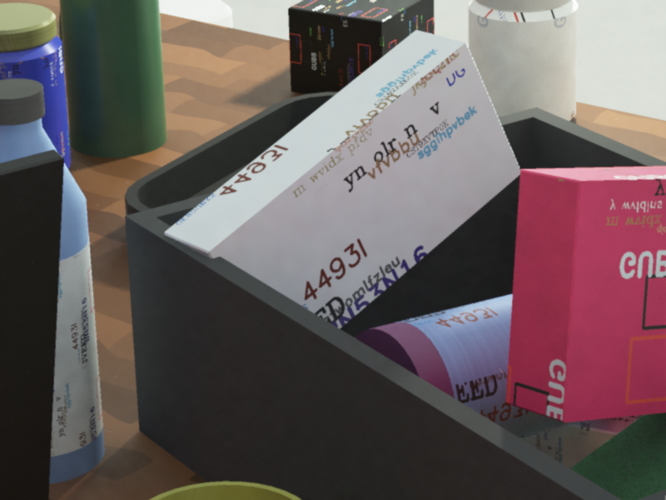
Where along the depth axis is the box at (362,182), counting from the camera (centimeters)?
About 113.9 centimeters.

how much farther is the mug at (113,76) compared to the spot at (196,251)
(Unit: centimeters)
About 43.7 centimeters.

I want to know how far the spot at (116,166) is from the camera. (Unit: centimeters)
About 154.9 centimeters.

Please identify which of the spot at (546,12) and the spot at (409,255) is nearest the camera.
The spot at (409,255).

Which one is more in the foreground, the spot at (51,36) or the spot at (635,426)?
The spot at (635,426).

Depth to the spot at (78,424), please. (Unit: centimeters)
About 114.2 centimeters.

What's the straight distance from the box at (362,182) over to the spot at (635,426) (centimeters)?
About 20.6 centimeters.

